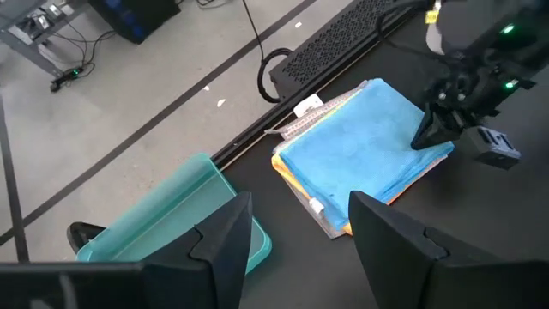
Input: If the gripper had to move its fingertip point to the small white tag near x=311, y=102, what x, y, z displacement in mm along the camera axes (x forward, y left, z up) would that be?
Output: (379, -51, 115)
